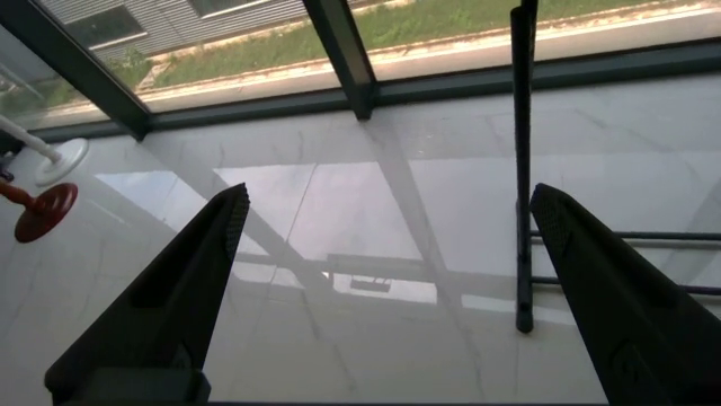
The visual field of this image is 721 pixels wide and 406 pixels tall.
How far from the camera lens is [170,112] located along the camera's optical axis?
5.535 feet

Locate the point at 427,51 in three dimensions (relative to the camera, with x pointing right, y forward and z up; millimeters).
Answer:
(232, 1231, 509)

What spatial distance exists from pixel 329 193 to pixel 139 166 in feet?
3.157

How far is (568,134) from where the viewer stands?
102.5 cm

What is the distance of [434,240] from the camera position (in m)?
0.986

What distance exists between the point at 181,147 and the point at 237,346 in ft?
3.100

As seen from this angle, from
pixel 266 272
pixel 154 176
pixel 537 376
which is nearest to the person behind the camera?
pixel 537 376

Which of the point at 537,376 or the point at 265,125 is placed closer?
the point at 537,376

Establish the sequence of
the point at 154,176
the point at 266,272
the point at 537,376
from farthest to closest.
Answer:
the point at 154,176 → the point at 266,272 → the point at 537,376

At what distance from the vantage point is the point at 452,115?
1.186 metres

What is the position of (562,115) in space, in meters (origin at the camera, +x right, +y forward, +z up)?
(0.591, 1.061, 0.254)

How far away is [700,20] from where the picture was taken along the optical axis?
0.969 metres

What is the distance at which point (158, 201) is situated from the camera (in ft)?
4.621

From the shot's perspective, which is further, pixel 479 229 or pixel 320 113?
pixel 320 113

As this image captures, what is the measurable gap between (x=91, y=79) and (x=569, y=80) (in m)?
1.786

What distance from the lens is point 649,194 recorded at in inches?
34.52

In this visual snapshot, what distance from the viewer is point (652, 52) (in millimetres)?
1017

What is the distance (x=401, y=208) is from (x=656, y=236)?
59.8 centimetres

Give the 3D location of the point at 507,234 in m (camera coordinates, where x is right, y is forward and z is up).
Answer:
(0.380, 0.937, -0.077)

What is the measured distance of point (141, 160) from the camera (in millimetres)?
1601

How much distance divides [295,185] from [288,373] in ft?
1.899

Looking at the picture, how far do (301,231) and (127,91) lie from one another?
1.159m
